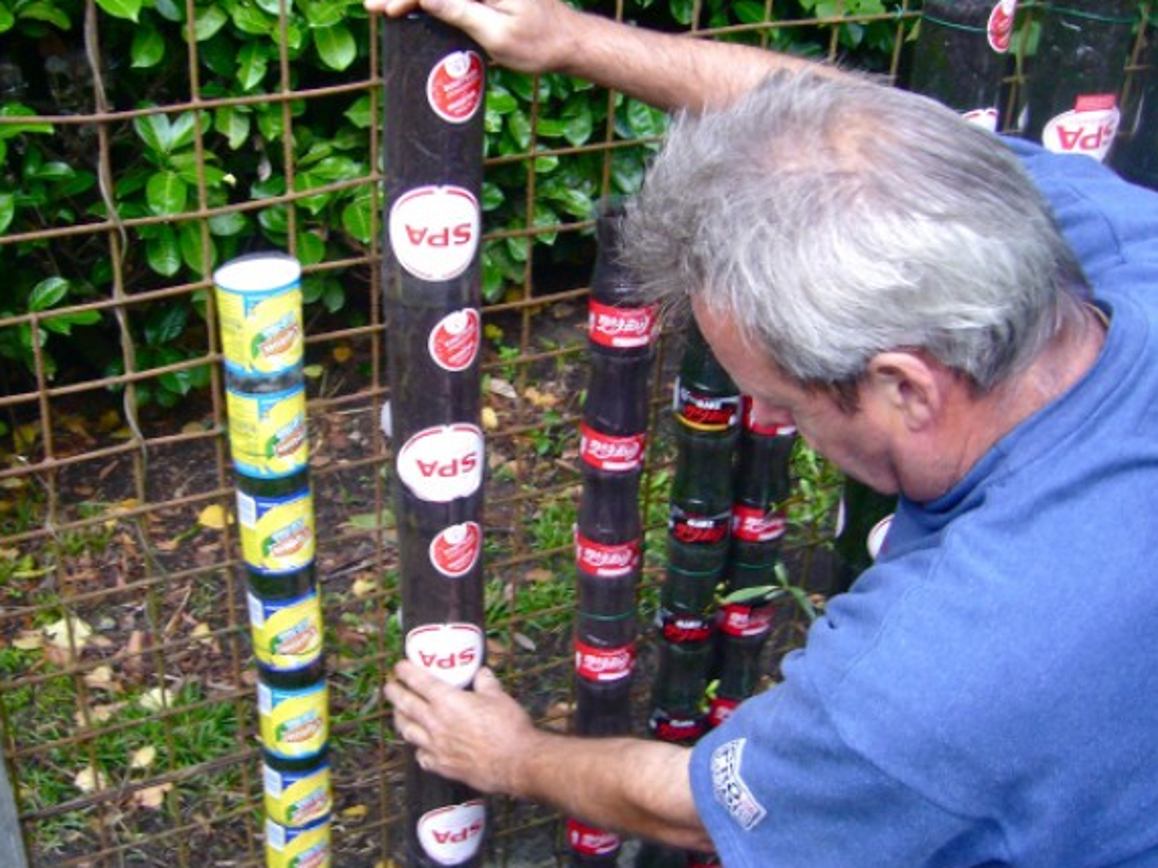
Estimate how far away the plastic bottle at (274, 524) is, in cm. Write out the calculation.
Opposite edges: (274, 495), (274, 574)
Real size ≈ 10.7 cm
Apparent size = 574 - 495 = 79 px
Focal length ≈ 1460 px
Distance from the camera = focal length · real size / apparent size = 1460 · 10.7 / 79 = 197.7 cm
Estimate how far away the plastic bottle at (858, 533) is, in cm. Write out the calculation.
Opposite edges: (877, 491), (832, 593)
Real size ≈ 19.0 cm
Apparent size = √((877 - 832)² + (593 - 491)²) = 111 px
Distance from the camera = focal length · real size / apparent size = 1460 · 19.0 / 111 = 249.9 cm
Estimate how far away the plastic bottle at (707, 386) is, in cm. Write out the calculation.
Opposite edges: (694, 327), (688, 428)
Real size ≈ 15.9 cm
Apparent size = √((694 - 688)² + (428 - 327)²) = 101 px
Distance from the camera = focal length · real size / apparent size = 1460 · 15.9 / 101 = 229.8 cm
